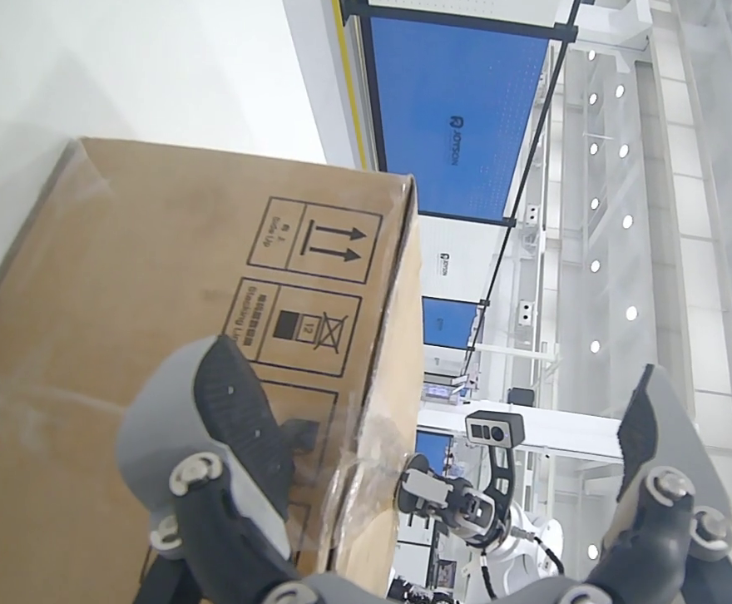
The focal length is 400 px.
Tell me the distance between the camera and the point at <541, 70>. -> 209.6 centimetres
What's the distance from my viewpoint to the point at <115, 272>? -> 15.4 centimetres
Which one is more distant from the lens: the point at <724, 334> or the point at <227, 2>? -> the point at <724, 334>
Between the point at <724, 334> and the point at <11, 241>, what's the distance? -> 597.5 centimetres
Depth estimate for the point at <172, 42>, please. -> 26.7 centimetres
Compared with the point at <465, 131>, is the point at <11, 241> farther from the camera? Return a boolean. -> false
